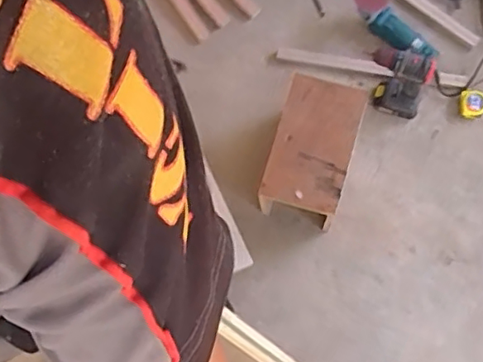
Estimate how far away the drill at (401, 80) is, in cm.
143.4
